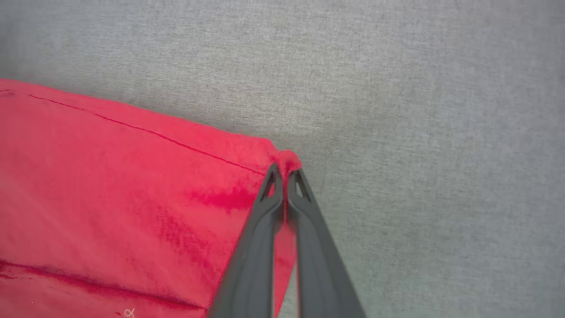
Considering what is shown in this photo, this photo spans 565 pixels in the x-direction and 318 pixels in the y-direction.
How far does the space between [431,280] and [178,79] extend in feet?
0.758

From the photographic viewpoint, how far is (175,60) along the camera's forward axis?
16.7 cm

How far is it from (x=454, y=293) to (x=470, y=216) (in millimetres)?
53

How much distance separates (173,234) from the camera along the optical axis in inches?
6.12

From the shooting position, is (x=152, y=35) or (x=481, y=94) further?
(x=152, y=35)

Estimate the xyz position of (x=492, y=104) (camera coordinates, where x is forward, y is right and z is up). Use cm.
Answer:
(14.3, 14.6, 3.7)

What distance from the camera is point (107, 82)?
172 millimetres

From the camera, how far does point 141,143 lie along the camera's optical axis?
0.163 meters

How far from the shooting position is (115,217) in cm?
16.1

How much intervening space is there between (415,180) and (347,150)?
50 millimetres

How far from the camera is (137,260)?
0.156 metres

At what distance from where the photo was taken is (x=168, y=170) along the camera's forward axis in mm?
159

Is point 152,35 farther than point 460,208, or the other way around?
point 152,35

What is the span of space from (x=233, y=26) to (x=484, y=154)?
0.664ft

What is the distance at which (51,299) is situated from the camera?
15.3 centimetres

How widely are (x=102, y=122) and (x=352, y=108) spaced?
191mm

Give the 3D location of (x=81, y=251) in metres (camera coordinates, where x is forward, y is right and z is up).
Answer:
(0.161, -0.155, -0.074)

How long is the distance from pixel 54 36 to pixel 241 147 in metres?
0.210

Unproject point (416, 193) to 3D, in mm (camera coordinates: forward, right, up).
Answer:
(144, 91, -24)

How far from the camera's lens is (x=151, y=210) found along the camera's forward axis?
15.9 centimetres
